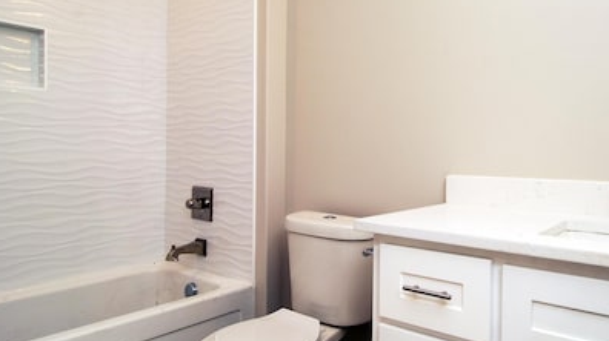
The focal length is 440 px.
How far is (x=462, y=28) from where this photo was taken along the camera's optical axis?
1.43 metres

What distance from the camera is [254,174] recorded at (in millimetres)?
1901

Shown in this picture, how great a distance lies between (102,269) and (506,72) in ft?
6.20

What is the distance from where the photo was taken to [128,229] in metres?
2.20

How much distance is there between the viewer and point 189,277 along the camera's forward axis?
207 centimetres

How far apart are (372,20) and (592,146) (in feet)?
2.97

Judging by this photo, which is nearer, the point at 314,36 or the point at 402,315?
the point at 402,315

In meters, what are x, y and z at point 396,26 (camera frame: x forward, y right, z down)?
(1.61, 0.35, -0.54)

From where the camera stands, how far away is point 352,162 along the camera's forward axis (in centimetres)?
177

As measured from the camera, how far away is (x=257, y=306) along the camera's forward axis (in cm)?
192

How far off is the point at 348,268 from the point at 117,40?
1.50m

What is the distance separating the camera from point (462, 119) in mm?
1443

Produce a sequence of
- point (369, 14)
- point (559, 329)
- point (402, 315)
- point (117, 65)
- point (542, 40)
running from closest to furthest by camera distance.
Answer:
point (559, 329) < point (402, 315) < point (542, 40) < point (369, 14) < point (117, 65)

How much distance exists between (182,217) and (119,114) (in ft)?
1.84

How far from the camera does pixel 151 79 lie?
224 centimetres

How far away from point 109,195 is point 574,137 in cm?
192

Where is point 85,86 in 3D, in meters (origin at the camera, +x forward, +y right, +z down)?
(2.04, -0.95, -0.37)

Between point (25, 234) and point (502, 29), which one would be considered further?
point (25, 234)

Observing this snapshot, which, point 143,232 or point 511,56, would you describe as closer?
point 511,56

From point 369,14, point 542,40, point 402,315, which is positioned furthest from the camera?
point 369,14

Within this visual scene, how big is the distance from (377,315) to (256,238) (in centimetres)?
91

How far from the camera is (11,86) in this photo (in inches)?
73.4

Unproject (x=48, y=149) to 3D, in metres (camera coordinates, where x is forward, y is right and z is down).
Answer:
(1.95, -1.05, -0.09)
